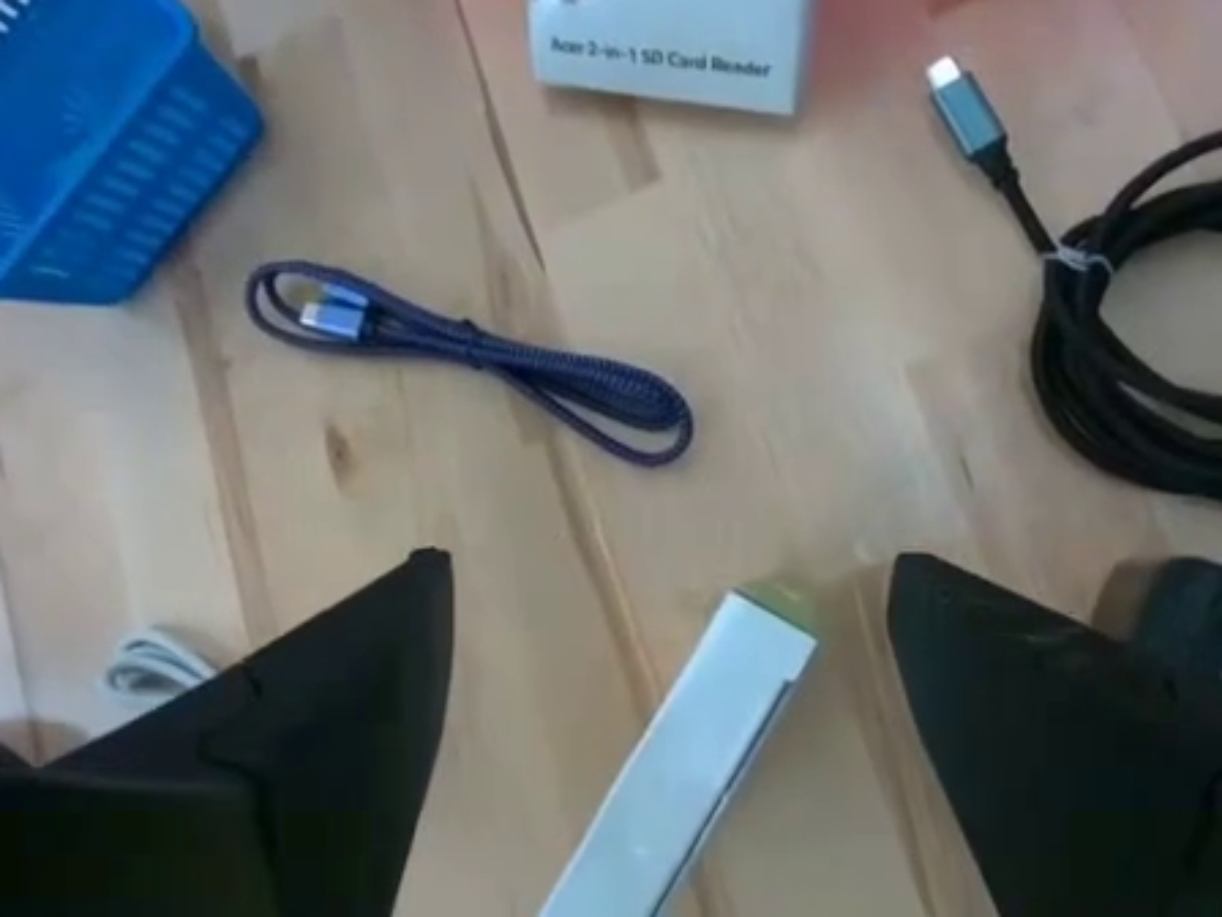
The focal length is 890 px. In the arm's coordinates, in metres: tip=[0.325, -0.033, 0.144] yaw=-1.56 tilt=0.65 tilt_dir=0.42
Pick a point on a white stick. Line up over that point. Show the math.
White stick: at (688, 751)
Where the gripper would land: (711, 600)
Error right in the picture ≈ -0.004 m
Error up in the picture ≈ -0.022 m
Picture right, in the arm's axes = (cos(yaw), sin(yaw)) = (cos(-1.56), sin(-1.56)) = (0.011, -1.000)
Picture up, in the arm's axes = (-sin(yaw), cos(yaw)) = (1.000, 0.011)
Move = error right × picture right + error up × picture up = -0.004 × (0.011, -1.000) + (-0.022) × (1.000, 0.011) = (-0.022, 0.004) m
Goal = tip + move = (0.325, -0.033) + (-0.022, 0.004) = (0.303, -0.029) m
Length of the move = √((-0.022)² + 0.004²) = 0.022 m
Lined up to begin with (within 0.02 m)? 0.022 ≥ 0.02, so no
